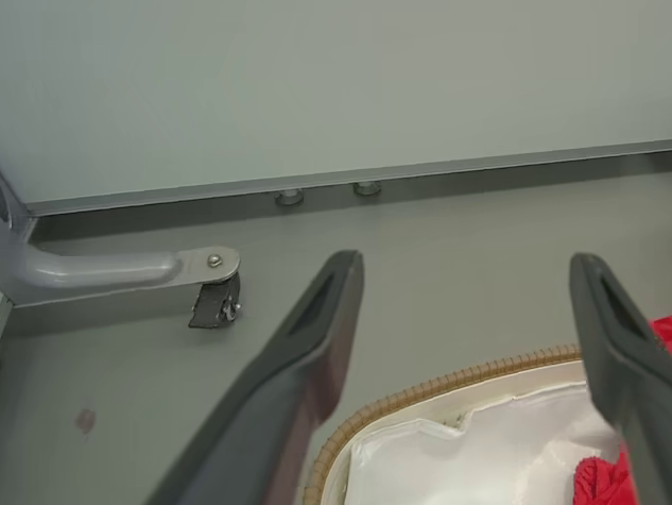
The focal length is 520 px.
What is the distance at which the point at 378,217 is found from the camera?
70.3 centimetres

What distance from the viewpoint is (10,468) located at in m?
0.53

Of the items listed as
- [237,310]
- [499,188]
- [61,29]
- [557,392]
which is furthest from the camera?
[499,188]

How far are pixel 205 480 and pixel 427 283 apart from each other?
564 millimetres

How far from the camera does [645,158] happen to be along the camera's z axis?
74.3 cm

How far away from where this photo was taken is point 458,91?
0.58 meters

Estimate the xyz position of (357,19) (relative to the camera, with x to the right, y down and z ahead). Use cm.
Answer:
(2.1, -23.2, 51.4)

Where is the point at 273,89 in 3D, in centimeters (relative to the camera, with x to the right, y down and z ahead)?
(-6.3, -17.1, 56.4)

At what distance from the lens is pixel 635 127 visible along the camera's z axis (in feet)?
2.08

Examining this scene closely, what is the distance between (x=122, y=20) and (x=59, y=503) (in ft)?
1.40

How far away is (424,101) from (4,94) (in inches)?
16.15

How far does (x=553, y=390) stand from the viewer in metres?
0.39

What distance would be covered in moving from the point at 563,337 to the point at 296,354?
0.53 meters

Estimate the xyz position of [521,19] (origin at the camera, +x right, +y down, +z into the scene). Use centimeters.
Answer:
(19.7, -25.2, 52.1)

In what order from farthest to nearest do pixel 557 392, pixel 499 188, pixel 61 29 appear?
pixel 499 188
pixel 61 29
pixel 557 392

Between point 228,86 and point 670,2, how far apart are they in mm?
498

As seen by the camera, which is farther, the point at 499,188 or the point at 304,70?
the point at 499,188

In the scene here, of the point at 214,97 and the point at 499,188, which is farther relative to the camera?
the point at 499,188

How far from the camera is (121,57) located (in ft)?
1.73

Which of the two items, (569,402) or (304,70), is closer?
(569,402)

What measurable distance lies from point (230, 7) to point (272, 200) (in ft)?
0.94

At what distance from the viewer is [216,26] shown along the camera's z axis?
512 millimetres

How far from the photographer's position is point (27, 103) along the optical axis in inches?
21.89
